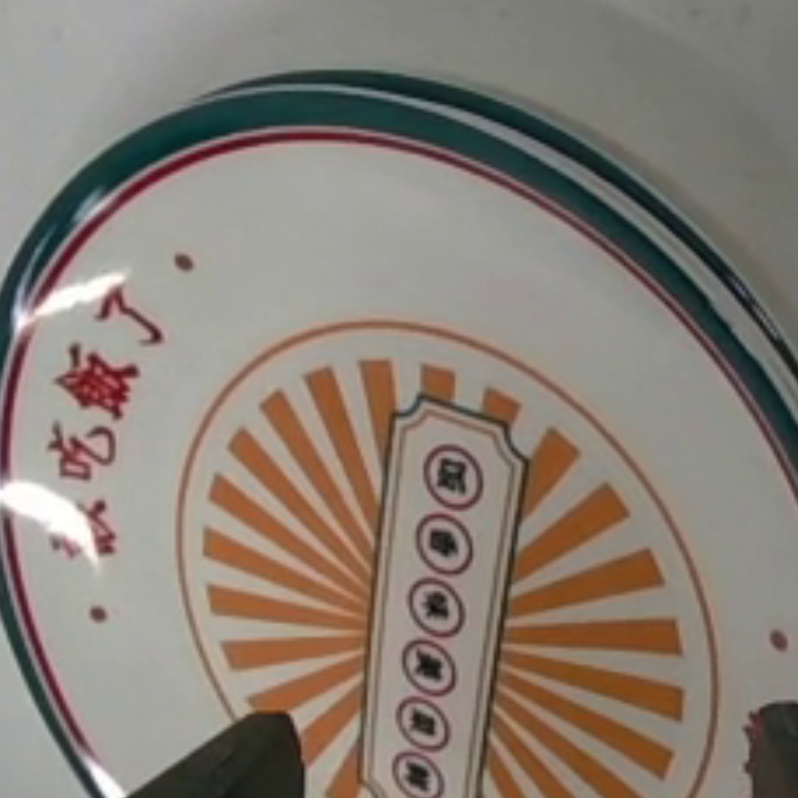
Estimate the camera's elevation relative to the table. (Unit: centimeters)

20.2

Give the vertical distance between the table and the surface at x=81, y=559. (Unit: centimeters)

2.1

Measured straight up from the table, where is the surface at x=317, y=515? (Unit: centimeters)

1.5

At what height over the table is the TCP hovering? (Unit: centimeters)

9.0

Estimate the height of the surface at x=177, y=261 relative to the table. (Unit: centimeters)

1.9

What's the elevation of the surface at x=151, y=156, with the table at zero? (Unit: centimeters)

2.7

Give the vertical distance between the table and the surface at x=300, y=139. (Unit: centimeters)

2.3

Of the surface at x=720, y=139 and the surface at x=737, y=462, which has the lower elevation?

surface at x=720, y=139

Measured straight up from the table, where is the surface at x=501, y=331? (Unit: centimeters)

1.5

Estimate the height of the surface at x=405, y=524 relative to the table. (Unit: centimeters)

1.5

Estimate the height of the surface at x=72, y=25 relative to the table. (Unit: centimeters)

0.0

